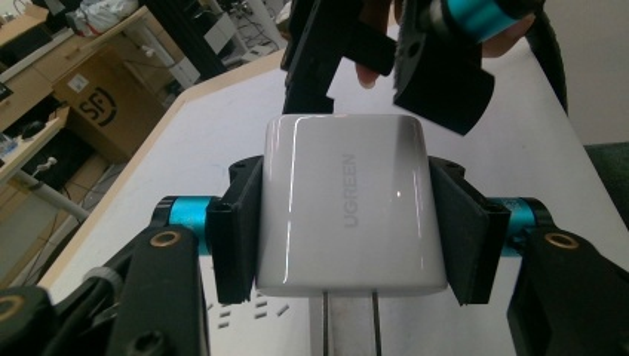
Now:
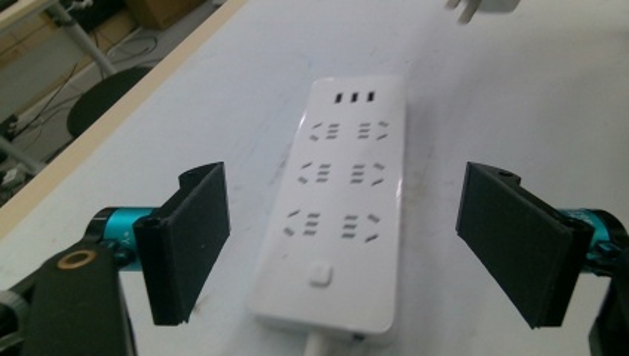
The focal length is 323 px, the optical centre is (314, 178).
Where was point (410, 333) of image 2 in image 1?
out of view
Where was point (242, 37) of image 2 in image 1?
[162, 163]
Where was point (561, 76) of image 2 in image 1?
hidden
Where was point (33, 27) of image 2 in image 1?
[6, 200]
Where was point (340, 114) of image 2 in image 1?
hidden
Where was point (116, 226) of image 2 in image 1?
on the gripper
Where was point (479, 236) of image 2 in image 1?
on the gripper
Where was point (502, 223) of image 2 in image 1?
on the gripper
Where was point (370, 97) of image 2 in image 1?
hidden
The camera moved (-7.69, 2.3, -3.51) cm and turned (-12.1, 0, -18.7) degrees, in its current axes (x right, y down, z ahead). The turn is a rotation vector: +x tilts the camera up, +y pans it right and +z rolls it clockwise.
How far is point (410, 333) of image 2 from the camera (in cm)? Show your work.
Match in image 1: out of view, so can't triangulate
Depth ≈ 18.6 cm
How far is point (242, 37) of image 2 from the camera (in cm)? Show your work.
Match in image 1: (162, 163)
Lens distortion: small
With the camera's turn undone = (162, 163) rotated by (12.1, 0, 18.7) degrees = (179, 43)
Shift in x = 179 - 242 = -63 px
Pixels from centre = 179 - 314 = -135 px
Depth = (focal length * move right - pixels from centre * move ahead) / shift = (323 * (-7.69) - (-135) * (-3.51)) / (-63) = (-2483.87 - 473.85) / (-63) = -2957.72 / (-63) = 46.9 cm
